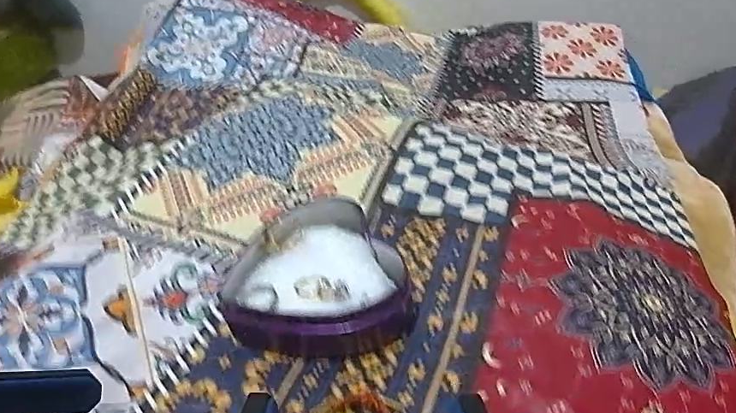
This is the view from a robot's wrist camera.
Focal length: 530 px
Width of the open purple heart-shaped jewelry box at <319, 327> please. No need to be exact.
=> roughly 10 centimetres
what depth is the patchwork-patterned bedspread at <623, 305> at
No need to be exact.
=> roughly 27 centimetres
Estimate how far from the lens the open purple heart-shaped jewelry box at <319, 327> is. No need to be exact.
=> roughly 26 centimetres
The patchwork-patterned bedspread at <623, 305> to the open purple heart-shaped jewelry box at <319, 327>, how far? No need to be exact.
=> roughly 17 centimetres
